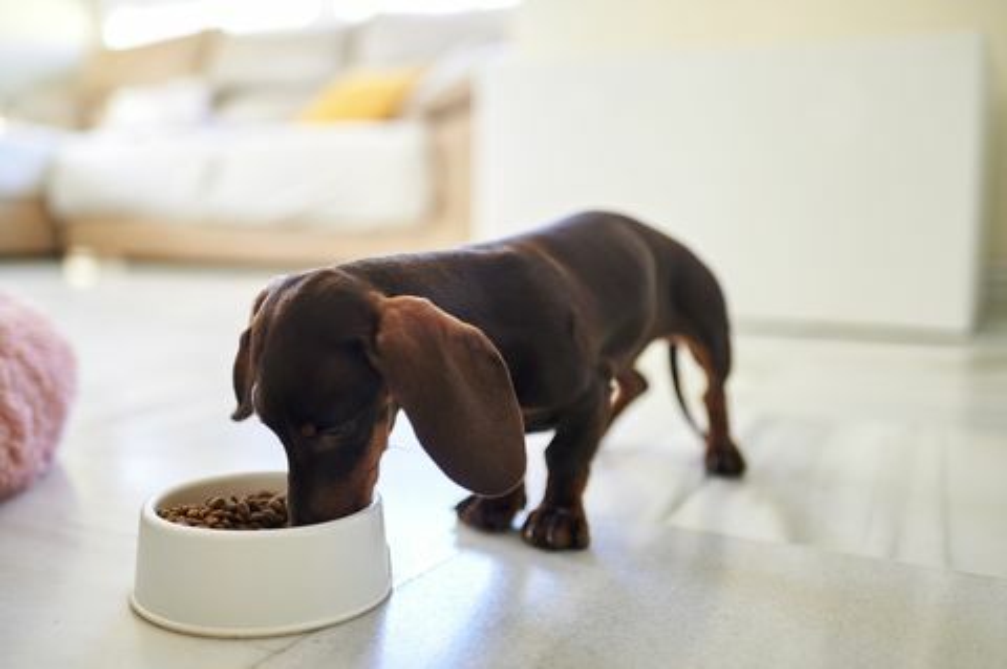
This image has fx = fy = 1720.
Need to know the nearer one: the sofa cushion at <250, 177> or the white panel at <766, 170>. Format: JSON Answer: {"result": "white panel"}
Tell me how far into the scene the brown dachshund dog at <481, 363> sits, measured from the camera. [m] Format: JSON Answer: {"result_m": 1.171}
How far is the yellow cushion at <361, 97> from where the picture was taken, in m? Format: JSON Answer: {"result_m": 3.442}
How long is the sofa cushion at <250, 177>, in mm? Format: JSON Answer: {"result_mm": 730}
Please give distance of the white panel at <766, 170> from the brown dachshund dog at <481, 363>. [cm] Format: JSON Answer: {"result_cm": 127.5}
